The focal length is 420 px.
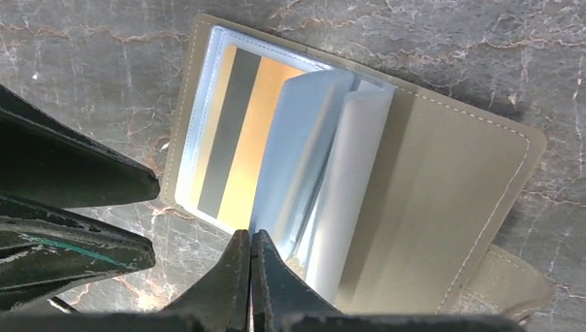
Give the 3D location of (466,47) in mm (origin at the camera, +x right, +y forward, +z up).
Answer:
(65, 169, 45)

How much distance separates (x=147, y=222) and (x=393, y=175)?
149 mm

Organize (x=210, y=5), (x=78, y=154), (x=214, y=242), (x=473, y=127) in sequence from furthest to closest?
(x=214, y=242), (x=210, y=5), (x=473, y=127), (x=78, y=154)

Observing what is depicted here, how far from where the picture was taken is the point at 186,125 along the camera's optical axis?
220 mm

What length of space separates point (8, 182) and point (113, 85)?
10.3 centimetres

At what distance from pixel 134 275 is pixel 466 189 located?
203mm

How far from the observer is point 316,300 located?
0.085 metres

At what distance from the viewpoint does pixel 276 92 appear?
19.5 cm

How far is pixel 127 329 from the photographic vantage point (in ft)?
0.105

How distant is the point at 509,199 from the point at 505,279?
1.34 inches

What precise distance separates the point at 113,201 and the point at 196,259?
3.37 inches

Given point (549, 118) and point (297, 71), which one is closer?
point (549, 118)

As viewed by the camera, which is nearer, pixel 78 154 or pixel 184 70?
pixel 78 154

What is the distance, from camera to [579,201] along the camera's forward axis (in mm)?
164

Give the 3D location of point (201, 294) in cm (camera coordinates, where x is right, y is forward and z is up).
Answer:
(-1.9, 8.6, -2.7)

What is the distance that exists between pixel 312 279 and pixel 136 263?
3.00 inches

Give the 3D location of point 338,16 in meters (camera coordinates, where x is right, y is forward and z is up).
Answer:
(0.019, 0.184, 0.063)

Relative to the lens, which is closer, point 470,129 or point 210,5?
point 470,129

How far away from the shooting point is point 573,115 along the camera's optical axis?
16.0cm

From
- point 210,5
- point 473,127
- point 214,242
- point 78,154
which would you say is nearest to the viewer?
point 78,154

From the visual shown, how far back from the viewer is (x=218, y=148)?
0.685ft

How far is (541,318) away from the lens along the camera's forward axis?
6.93 inches

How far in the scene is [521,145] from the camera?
0.550 feet
